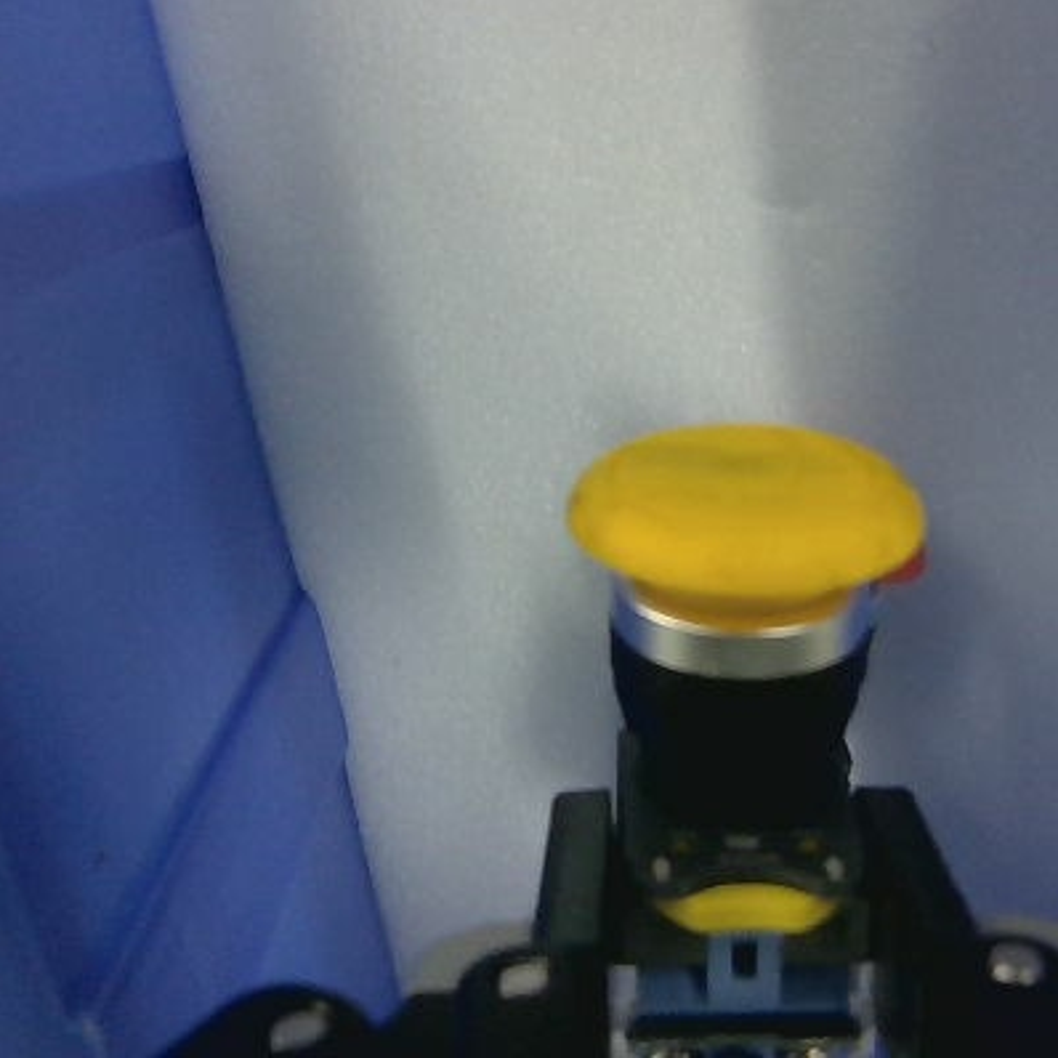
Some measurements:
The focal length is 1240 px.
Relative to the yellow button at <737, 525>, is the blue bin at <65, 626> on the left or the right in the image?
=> Left
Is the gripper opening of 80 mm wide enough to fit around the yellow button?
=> Yes
